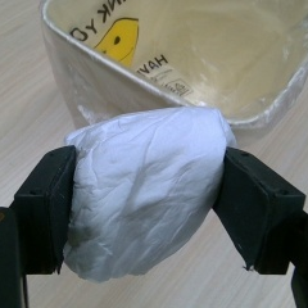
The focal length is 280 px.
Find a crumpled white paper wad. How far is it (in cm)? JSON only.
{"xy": [146, 193], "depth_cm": 8.8}
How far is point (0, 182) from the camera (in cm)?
27.7
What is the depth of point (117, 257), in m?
0.090
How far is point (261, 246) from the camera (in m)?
0.075
